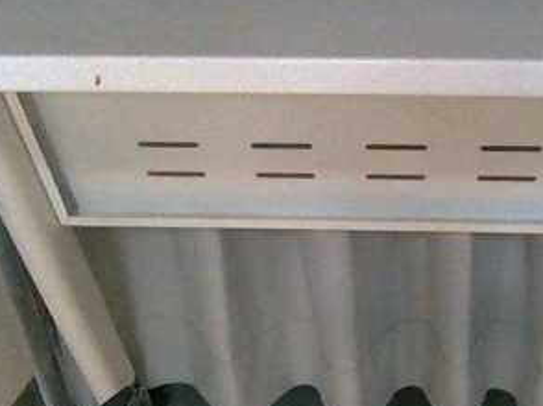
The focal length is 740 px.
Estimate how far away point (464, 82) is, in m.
0.332
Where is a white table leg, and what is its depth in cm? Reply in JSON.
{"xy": [41, 248], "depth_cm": 55.2}
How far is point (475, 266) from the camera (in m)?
0.705
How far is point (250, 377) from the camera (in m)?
0.793
